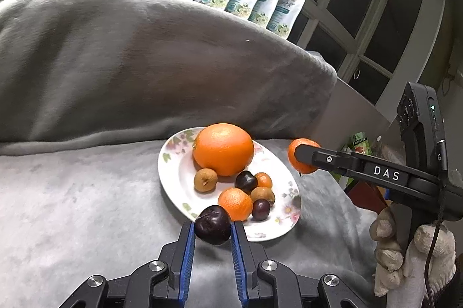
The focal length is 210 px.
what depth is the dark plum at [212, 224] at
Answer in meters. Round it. It's 0.12 m away.
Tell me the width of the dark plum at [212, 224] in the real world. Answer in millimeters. Something like 22 mm.
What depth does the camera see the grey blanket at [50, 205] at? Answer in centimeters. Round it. 15 cm, roughly.
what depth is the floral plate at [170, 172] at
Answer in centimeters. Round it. That's 21 cm.
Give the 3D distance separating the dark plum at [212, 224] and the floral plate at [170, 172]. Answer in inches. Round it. I get 4 in.
